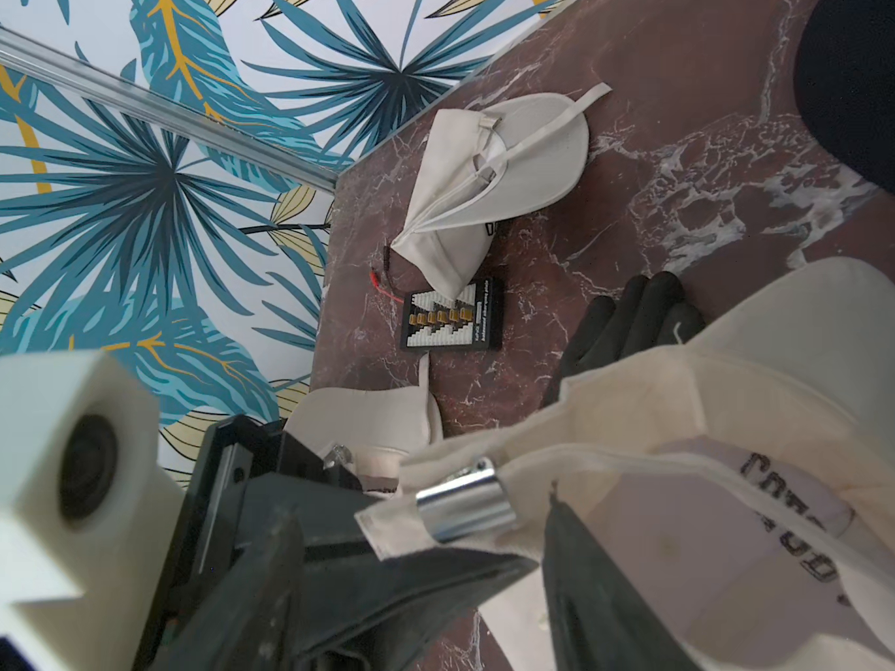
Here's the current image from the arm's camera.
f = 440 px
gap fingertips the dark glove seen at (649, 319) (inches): 10.3
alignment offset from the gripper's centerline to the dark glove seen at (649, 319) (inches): right 6.2, down 2.9
